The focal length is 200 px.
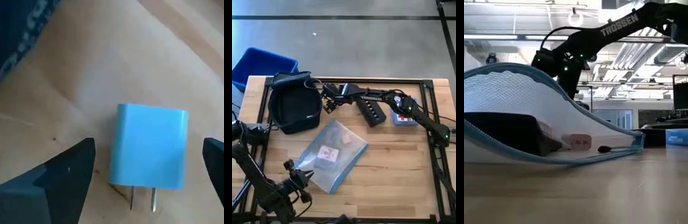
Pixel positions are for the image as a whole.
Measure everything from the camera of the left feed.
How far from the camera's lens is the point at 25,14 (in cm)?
8.4

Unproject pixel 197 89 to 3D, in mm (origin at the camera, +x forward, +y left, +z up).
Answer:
(136, -60, 15)

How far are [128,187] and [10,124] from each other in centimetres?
8.5

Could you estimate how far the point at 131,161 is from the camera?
0.100m

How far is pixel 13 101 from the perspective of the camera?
136 mm

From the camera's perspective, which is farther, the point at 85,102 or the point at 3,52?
the point at 85,102

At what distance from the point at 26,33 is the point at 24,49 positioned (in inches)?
0.65

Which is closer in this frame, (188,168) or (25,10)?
(25,10)

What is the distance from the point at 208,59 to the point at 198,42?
0.015 metres

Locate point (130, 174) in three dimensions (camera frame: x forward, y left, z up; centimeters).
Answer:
(9.9, -0.9, -3.1)

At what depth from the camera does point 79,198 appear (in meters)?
0.086

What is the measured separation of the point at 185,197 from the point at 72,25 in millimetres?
138

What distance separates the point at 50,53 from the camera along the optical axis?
0.460 feet

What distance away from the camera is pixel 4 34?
8.0 cm

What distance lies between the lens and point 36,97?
136 mm

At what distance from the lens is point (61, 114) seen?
135 mm
